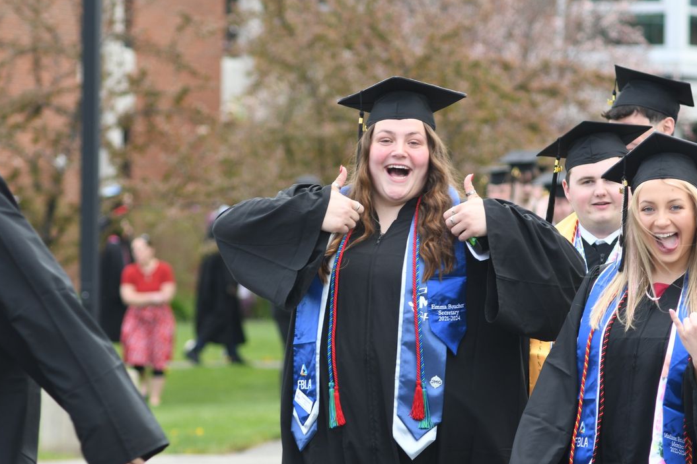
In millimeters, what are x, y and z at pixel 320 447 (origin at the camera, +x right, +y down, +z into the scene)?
(-109, 823, 9522)

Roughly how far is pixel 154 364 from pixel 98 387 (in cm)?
2008

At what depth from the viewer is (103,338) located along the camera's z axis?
707 cm

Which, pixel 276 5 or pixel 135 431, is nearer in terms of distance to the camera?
pixel 135 431

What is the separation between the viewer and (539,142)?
30.4 metres

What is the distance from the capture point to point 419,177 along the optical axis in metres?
9.69

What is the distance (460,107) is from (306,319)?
60.2 ft

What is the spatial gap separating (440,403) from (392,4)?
29721mm

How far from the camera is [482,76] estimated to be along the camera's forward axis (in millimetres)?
28030

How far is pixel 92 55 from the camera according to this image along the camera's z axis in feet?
64.4

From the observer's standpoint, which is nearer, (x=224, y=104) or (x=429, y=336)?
(x=429, y=336)

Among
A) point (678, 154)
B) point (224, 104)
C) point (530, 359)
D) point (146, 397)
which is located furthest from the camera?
point (224, 104)

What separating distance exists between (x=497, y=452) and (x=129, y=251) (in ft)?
79.3

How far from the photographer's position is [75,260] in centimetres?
2707

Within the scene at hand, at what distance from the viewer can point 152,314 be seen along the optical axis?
27.4 meters

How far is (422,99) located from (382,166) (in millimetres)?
540

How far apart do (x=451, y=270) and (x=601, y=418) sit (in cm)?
129

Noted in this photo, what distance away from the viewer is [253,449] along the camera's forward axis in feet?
68.0

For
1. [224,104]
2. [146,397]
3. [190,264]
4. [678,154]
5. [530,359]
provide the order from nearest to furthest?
[678,154], [530,359], [146,397], [224,104], [190,264]

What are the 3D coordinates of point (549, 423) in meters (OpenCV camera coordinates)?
(0.68, 0.65, 8.47)

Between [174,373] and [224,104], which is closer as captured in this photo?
[174,373]

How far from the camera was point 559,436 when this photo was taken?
843cm

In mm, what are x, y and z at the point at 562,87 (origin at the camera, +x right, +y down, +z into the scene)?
(2608, -1763, 30354)
